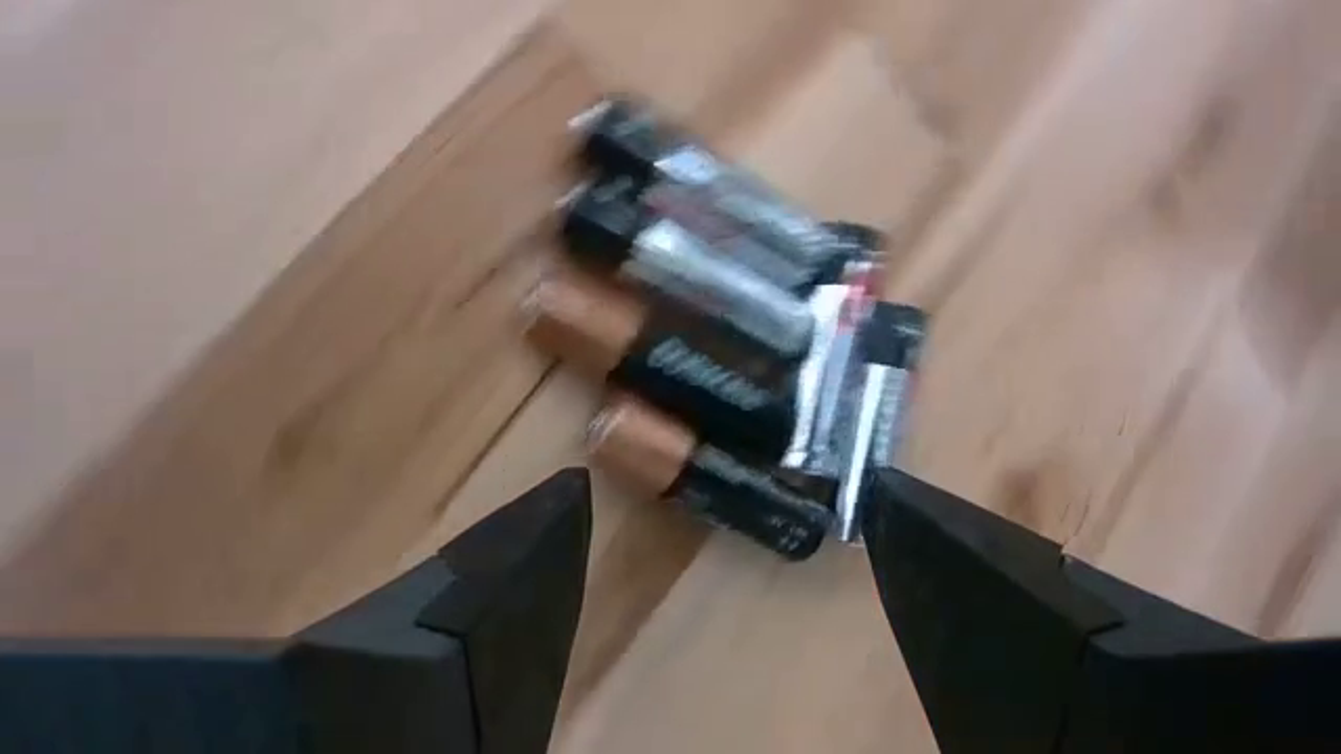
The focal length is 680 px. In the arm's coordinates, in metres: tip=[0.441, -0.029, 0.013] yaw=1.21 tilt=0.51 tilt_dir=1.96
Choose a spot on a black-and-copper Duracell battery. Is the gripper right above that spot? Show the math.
Black-and-copper Duracell battery: at (644, 447)
Where the gripper would land: (703, 488)
Offset right in the image: about -0.010 m
Offset up in the image: about 0.007 m
Image right, in the arm's axes = (cos(yaw), sin(yaw)) = (cos(1.21), sin(1.21)) = (0.353, 0.936)
Image up, in the arm's axes = (-sin(yaw), cos(yaw)) = (-0.936, 0.353)
Move = offset right * image right + offset up * image up = -0.010 * (0.353, 0.936) + 0.007 * (-0.936, 0.353) = (-0.010, -0.007) m
New position = tip + move = (0.441, -0.029) + (-0.010, -0.007) = (0.431, -0.036) m
Distance to move = sqrt((-0.010)^2 + (-0.007)^2) = 0.012 m
Lined up (within 0.02 m)? 0.012 < 0.02, so yes
